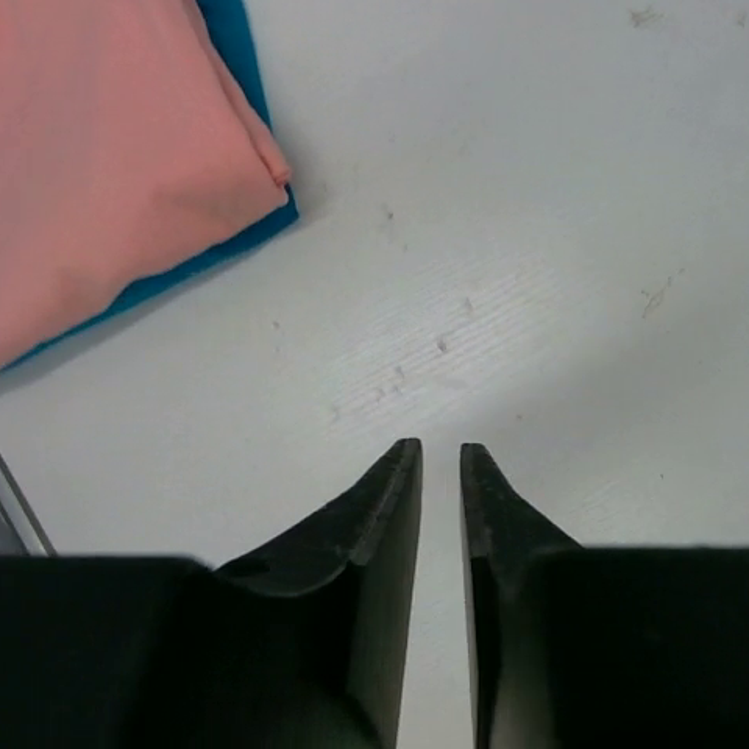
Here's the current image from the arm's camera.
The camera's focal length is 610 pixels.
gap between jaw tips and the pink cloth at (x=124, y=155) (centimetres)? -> 25.6 cm.
